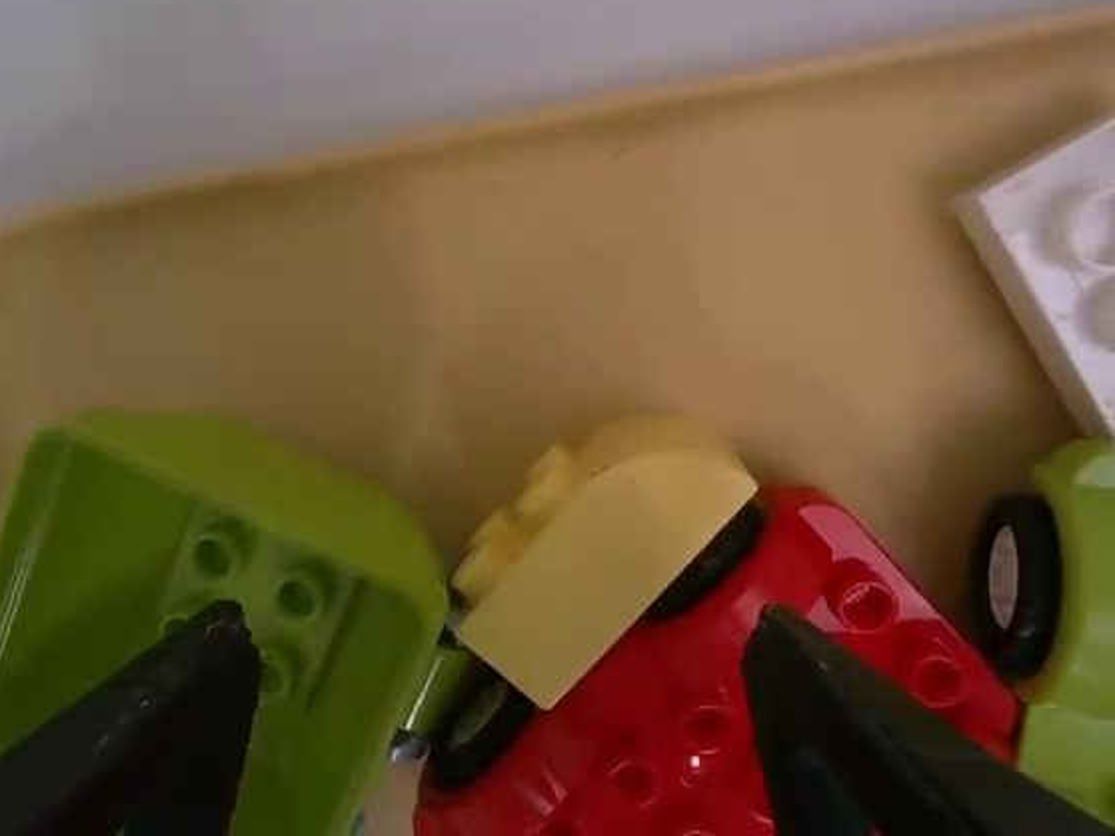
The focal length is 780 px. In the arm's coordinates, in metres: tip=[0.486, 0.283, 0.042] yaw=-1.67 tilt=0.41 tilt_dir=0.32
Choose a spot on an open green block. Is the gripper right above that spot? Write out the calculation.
Open green block: pixel (378, 517)
Going straight down, the gripper lands at: (526, 572)
Gap right in the image ≈ -0.025 m
Gap up in the image ≈ 0.007 m
Image right, in the arm's axes = (cos(yaw), sin(yaw)) = (cos(-1.67), sin(-1.67)) = (-0.099, -0.995)
Image up, in the arm's axes = (-sin(yaw), cos(yaw)) = (0.995, -0.099)
Move = gap right × image right + gap up × image up = -0.025 × (-0.099, -0.995) + 0.007 × (0.995, -0.099) = (0.009, 0.024) m
Goal = tip + move = (0.486, 0.283) + (0.009, 0.024) = (0.495, 0.307) m
Distance to move = √(0.009² + 0.024²) = 0.026 m
Lined up (within 0.02 m)? 0.026 ≥ 0.02, so no
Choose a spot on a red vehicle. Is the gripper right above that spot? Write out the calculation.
Red vehicle: pixel (676, 739)
Going straight down, the gripper lands at: (526, 572)
Gap right in the image ≈ 0.023 m
Gap up in the image ≈ -0.028 m
Image right, in the arm's axes = (cos(yaw), sin(yaw)) = (cos(-1.67), sin(-1.67)) = (-0.099, -0.995)
Image up, in the arm's axes = (-sin(yaw), cos(yaw)) = (0.995, -0.099)
Move = gap right × image right + gap up × image up = 0.023 × (-0.099, -0.995) + (-0.028) × (0.995, -0.099) = (-0.030, -0.020) m
Goal = tip + move = (0.486, 0.283) + (-0.030, -0.020) = (0.456, 0.263) m
Distance to move = √((-0.030)² + (-0.020)²) = 0.036 m
Lined up (within 0.02 m)? 0.036 ≥ 0.02, so no
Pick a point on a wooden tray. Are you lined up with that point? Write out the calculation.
Wooden tray: pixel (336, 277)
Going straight down, the gripper lands at: (526, 572)
Gap right in the image ≈ -0.039 m
Gap up in the image ≈ 0.046 m
Image right, in the arm's axes = (cos(yaw), sin(yaw)) = (cos(-1.67), sin(-1.67)) = (-0.099, -0.995)
Image up, in the arm's axes = (-sin(yaw), cos(yaw)) = (0.995, -0.099)
Move = gap right × image right + gap up × image up = -0.039 × (-0.099, -0.995) + 0.046 × (0.995, -0.099) = (0.050, 0.034) m
Goal = tip + move = (0.486, 0.283) + (0.050, 0.034) = (0.536, 0.317) m
Distance to move = √(0.050² + 0.034²) = 0.060 m
Lined up (within 0.02 m)? 0.060 ≥ 0.02, so no
